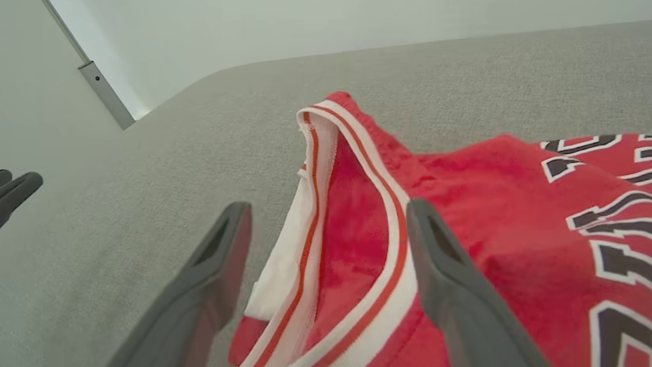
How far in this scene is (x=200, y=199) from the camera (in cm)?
33.0

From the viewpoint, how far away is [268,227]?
268 mm

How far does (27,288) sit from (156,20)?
31.10 inches

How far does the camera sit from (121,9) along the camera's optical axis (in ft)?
3.252

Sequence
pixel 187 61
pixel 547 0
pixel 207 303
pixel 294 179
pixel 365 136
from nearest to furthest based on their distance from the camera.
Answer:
pixel 207 303 < pixel 365 136 < pixel 294 179 < pixel 547 0 < pixel 187 61

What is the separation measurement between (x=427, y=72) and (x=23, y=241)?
1.466ft

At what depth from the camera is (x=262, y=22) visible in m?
0.799

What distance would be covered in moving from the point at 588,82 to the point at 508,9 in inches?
13.66

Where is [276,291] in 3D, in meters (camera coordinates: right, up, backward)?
(-0.024, -0.053, -0.189)

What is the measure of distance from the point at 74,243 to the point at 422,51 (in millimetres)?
403

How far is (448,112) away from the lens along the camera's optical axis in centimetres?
30.2

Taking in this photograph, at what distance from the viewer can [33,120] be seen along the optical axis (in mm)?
1033

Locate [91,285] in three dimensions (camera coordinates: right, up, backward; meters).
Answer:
(-0.185, -0.081, -0.308)

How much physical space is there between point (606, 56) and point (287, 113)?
28.1 cm

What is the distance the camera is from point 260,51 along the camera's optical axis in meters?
0.843

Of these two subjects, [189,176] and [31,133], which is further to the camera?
[31,133]

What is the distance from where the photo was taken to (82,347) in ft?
0.863

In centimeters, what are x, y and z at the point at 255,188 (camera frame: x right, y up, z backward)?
(-5.6, -0.4, -31.0)

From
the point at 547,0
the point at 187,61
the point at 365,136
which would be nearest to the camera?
the point at 365,136

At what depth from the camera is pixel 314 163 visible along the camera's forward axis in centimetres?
22.5

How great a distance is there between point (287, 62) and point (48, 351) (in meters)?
0.442

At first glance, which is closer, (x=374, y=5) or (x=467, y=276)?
(x=467, y=276)

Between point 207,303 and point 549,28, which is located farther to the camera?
point 549,28
